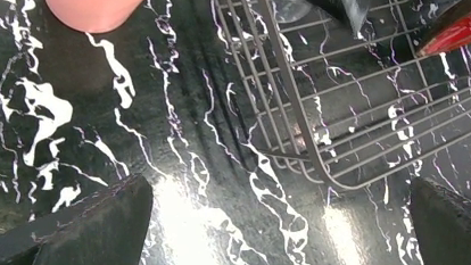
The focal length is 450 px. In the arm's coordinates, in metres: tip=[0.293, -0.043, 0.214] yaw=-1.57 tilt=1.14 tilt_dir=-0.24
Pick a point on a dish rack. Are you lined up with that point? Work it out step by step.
Dish rack: pixel (350, 109)
Where the gripper would land if lowered vertically: (156, 209)
Offset right in the picture ≈ 0.175 m
Offset up in the picture ≈ 0.099 m
Picture right, in the arm's axes = (cos(yaw), sin(yaw)) = (cos(-1.57), sin(-1.57)) = (0.001, -1.000)
Picture up, in the arm's axes = (-sin(yaw), cos(yaw)) = (1.000, 0.001)
Move = offset right × picture right + offset up × picture up = 0.175 × (0.001, -1.000) + 0.099 × (1.000, 0.001) = (0.099, -0.175) m
New position = tip + move = (0.293, -0.043) + (0.099, -0.175) = (0.392, -0.218) m
Length of the move = √(0.099² + (-0.175)²) = 0.201 m
Lined up (within 0.02 m)? 0.201 ≥ 0.02, so no
